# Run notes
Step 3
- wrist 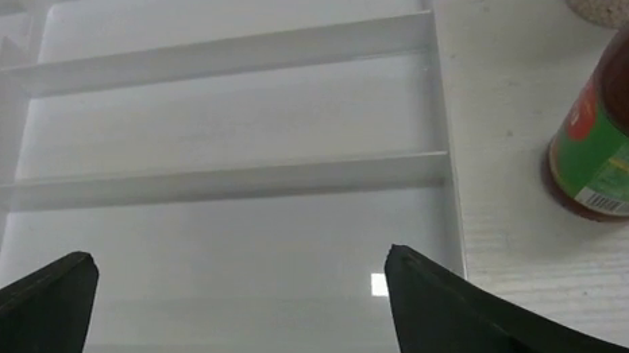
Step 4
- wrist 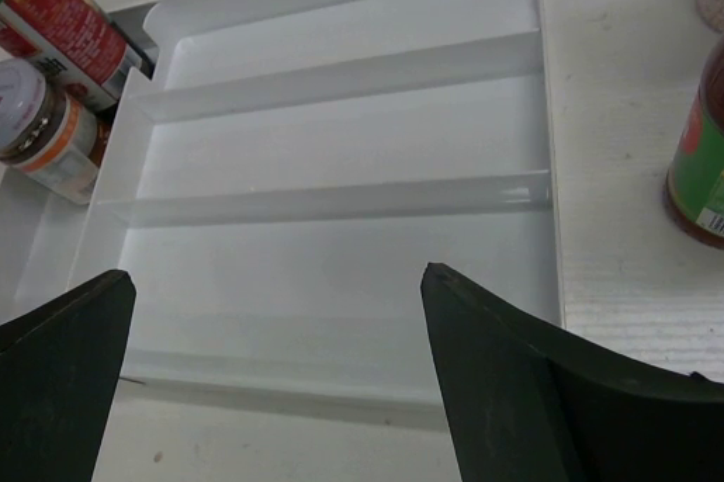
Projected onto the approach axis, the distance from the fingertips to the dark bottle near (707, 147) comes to 5.4cm.
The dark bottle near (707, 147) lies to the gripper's right.
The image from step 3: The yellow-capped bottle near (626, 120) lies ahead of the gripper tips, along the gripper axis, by 4.9cm.
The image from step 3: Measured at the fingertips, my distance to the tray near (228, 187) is 15.2cm.
